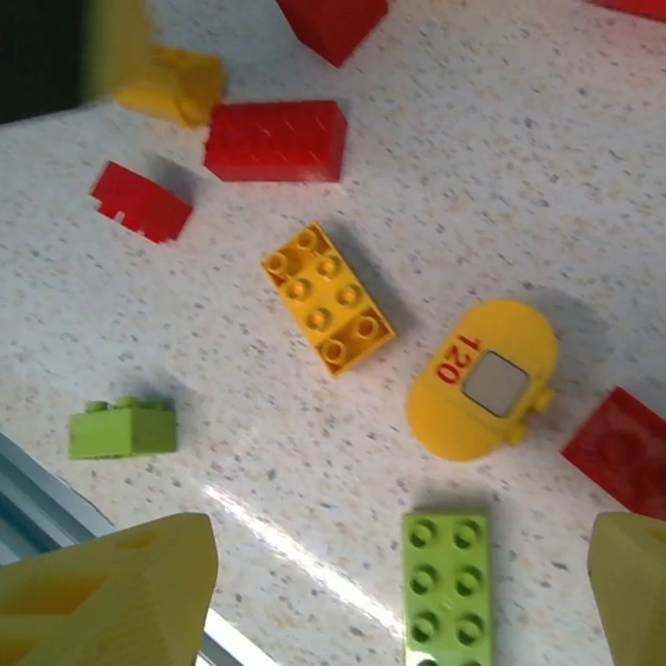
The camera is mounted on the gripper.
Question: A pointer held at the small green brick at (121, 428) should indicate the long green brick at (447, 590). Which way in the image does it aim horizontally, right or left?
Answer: right

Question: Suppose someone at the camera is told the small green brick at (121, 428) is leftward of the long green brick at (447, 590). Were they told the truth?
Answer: yes

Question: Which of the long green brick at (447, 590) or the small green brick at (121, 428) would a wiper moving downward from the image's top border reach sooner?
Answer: the small green brick

